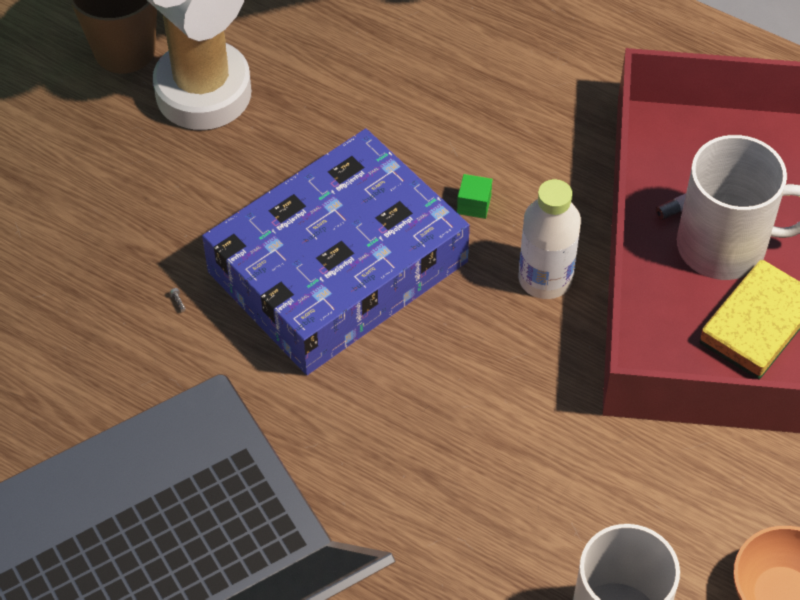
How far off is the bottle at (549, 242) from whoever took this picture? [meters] 1.65 meters
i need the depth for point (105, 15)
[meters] 1.89 meters
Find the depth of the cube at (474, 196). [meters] 1.76 meters
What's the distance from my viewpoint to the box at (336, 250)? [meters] 1.68 meters
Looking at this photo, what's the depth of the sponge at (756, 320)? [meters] 1.68 meters
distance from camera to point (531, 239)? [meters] 1.66 meters
